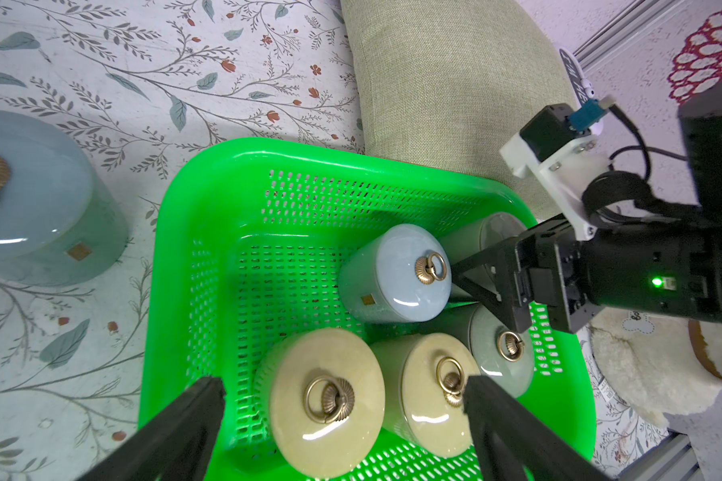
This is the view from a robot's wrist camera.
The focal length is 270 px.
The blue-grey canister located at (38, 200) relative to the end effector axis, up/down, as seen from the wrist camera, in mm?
Approximately 41 millimetres up.
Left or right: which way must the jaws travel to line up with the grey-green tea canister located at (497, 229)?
That's right.
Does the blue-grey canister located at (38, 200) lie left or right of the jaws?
Left, judging by the image.
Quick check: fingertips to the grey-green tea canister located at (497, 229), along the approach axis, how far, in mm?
Around 167 millimetres forward.
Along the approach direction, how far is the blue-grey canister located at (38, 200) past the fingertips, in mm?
71 millimetres or so.
